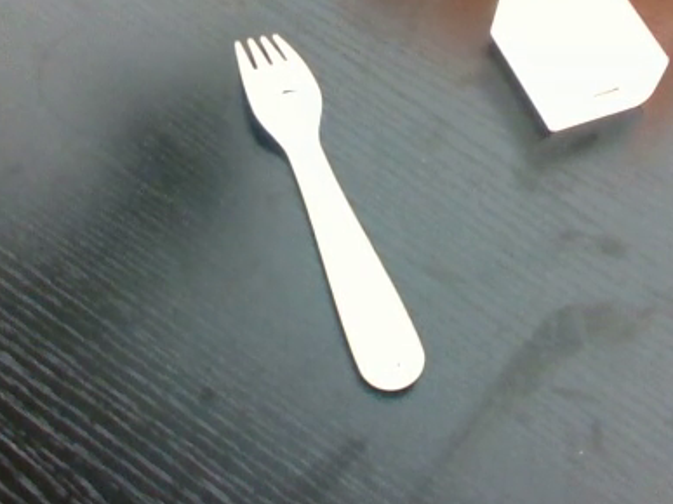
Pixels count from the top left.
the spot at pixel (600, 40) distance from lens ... 403mm
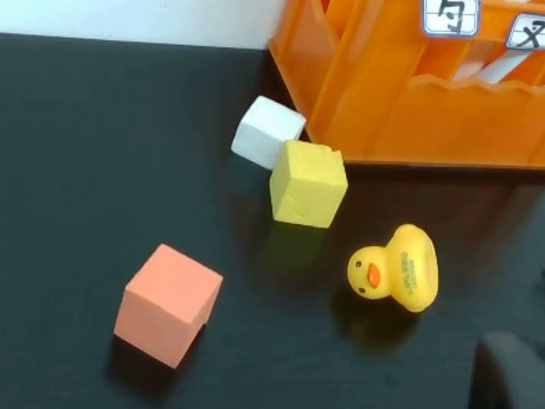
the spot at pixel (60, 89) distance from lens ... 564mm
